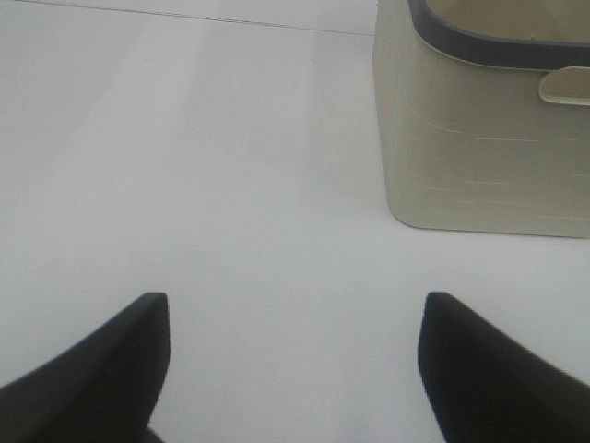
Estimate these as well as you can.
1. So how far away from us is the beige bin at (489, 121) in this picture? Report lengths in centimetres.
33.5 centimetres
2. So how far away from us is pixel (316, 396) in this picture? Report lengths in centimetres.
34.7 centimetres
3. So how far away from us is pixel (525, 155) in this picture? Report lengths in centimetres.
35.8 centimetres
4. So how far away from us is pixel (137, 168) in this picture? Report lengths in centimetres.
49.5 centimetres
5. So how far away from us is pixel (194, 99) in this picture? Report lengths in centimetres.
57.6 centimetres
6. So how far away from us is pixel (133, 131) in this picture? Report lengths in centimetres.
53.3 centimetres
